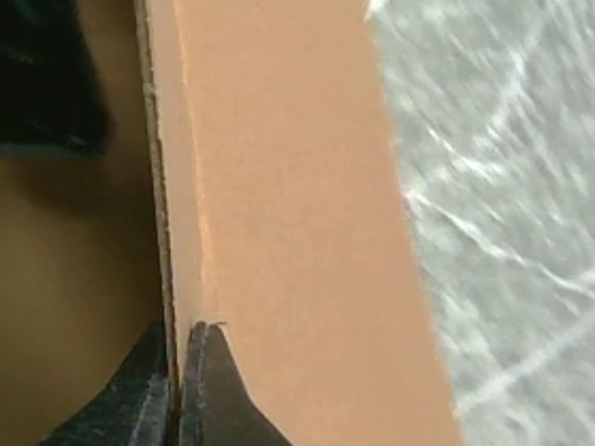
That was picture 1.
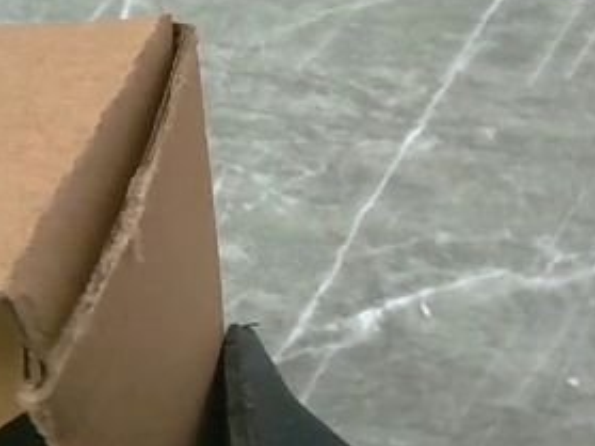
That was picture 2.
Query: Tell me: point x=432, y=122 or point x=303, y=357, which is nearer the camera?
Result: point x=303, y=357
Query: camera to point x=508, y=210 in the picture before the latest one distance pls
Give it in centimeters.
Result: 44.9
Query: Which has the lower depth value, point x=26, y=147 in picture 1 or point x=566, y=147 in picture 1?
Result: point x=26, y=147 in picture 1
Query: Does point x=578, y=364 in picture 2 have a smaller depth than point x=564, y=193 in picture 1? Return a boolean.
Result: True
